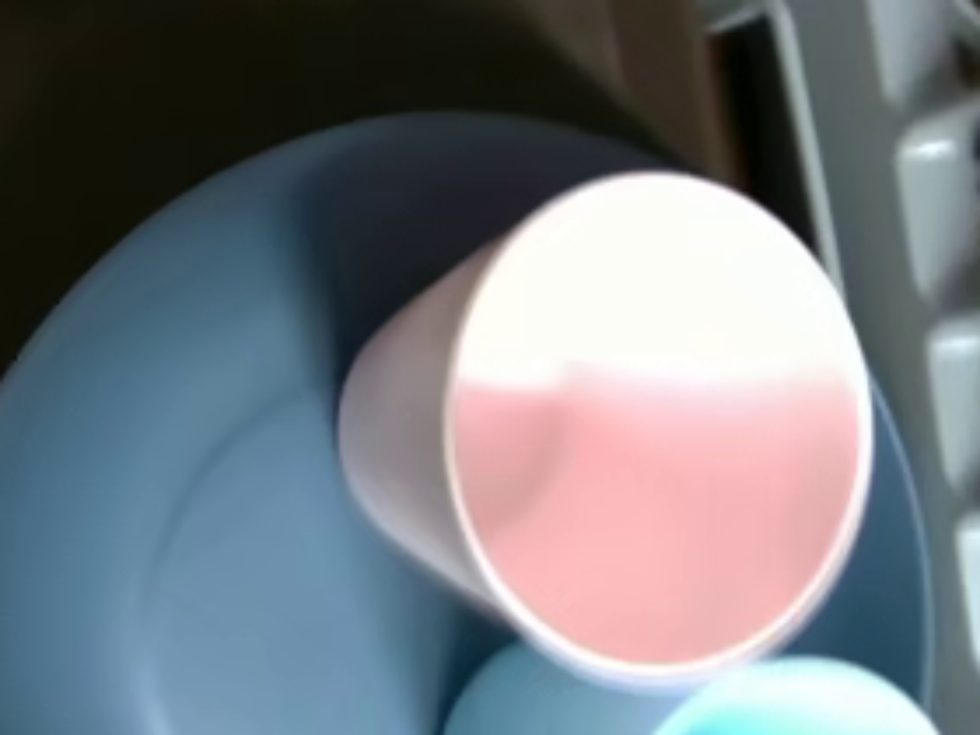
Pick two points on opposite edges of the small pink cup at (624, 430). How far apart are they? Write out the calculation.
Actual size ≈ 7.5 cm
Opposite edges: (490, 610), (778, 226)
Apparent size = sqrt((778 - 490)^2 + (610 - 226)^2) = 480 px
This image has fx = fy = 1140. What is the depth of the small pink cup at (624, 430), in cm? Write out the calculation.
Depth = focal length * actual size / apparent size = 1140 * 7.5 / 480 = 17.8 cm
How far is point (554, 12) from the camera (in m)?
0.261
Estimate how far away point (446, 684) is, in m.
0.250
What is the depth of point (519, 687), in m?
0.222
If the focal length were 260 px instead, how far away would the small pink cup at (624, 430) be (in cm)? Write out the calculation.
Depth = focal length * actual size / apparent size = 260 * 7.5 / 480 = 4.1 cm
